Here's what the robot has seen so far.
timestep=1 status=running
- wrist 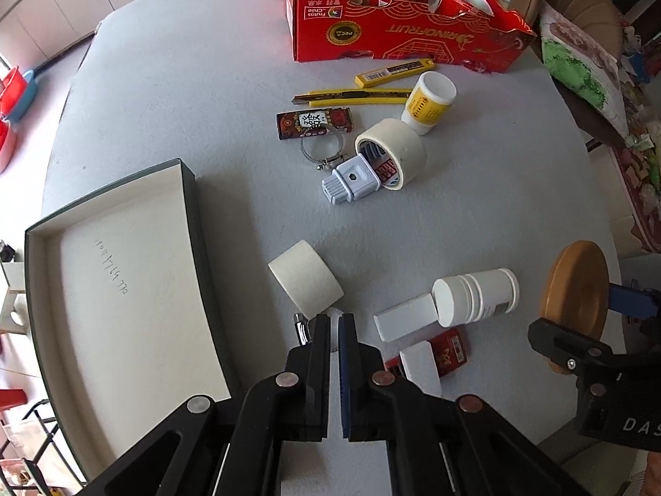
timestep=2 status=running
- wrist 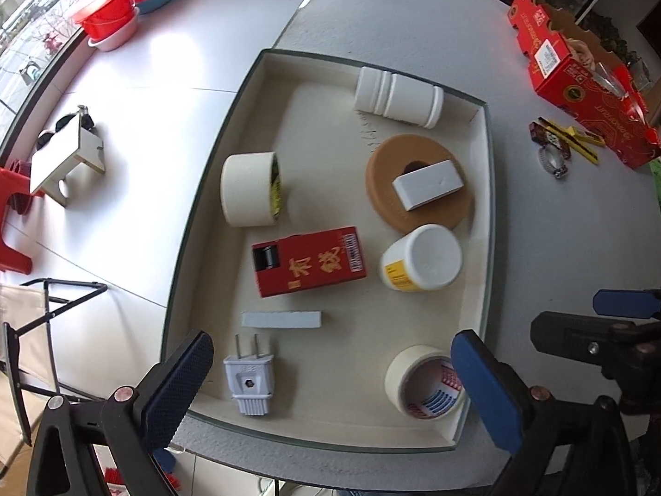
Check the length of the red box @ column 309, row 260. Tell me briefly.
I'd say 2.6 inches.

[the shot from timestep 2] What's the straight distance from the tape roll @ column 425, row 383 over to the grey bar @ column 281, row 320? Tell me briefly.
roughly 4.5 inches

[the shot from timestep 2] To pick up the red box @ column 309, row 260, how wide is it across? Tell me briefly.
The red box @ column 309, row 260: about 1.3 inches.

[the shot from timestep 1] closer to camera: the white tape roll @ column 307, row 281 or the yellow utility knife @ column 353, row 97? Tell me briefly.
The white tape roll is nearer.

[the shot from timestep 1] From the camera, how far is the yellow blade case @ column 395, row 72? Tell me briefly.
Looks like 9.6 inches.

